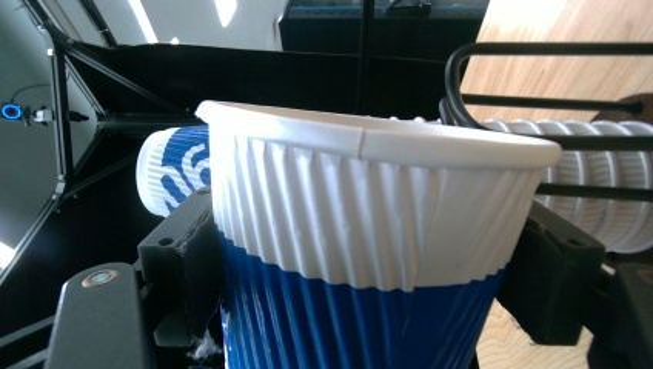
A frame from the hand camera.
nearer the camera, the point at column 184, row 322 or the point at column 370, row 86 - The point at column 184, row 322.
nearer the camera, the point at column 133, row 317 or the point at column 458, row 42 - The point at column 133, row 317.
the point at column 327, row 105 distance from viewpoint - 1.47 m.
